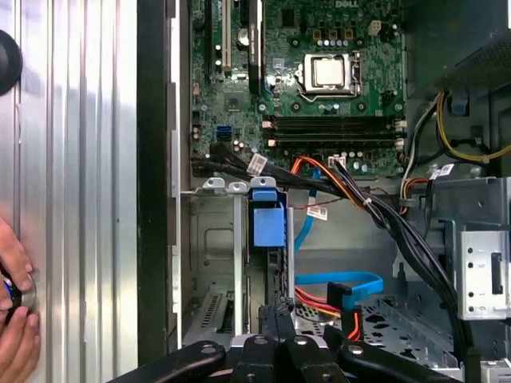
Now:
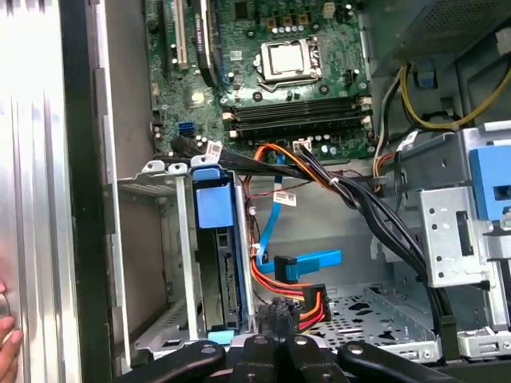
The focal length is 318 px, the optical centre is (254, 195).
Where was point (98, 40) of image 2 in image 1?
[171, 54]
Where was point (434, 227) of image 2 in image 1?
[470, 265]
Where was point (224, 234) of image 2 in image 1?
[275, 252]
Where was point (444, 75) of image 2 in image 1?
[476, 104]
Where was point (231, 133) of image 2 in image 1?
[270, 142]
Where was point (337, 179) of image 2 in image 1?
[370, 200]
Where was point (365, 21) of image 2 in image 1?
[407, 41]
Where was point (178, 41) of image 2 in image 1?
[224, 44]
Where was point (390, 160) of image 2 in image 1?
[421, 186]
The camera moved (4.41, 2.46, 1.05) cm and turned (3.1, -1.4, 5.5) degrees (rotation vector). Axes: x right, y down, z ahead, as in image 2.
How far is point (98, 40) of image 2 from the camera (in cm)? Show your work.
Same point in image 1: (171, 54)
Lens distortion: small
With the camera's turn undone = (171, 54) rotated by (-3.1, 1.4, -5.5) degrees = (169, 83)
Disparity in x = 169 - 98 = 71 px
Pixels from centre = 169 - 254 = -85 px
Depth = (focal length * move right - pixels from centre * move ahead) / disparity = (318 * 4.41 - (-85) * 1.05) / 71 = (1402.38 - (-89.25)) / 71 = 1491.63 / 71 = 21.0 cm
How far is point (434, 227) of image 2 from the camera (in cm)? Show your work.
Same point in image 1: (470, 265)
Lens distortion: small
With the camera's turn undone = (470, 265) rotated by (-3.1, 1.4, -5.5) degrees = (491, 262)
Disparity in x = 491 - 434 = 57 px
Pixels from centre = 491 - 254 = 237 px
Depth = (focal length * move right - pixels from centre * move ahead) / disparity = (318 * 4.41 - 237 * 1.05) / 57 = (1402.38 - 248.85) / 57 = 1153.53 / 57 = 20.2 cm
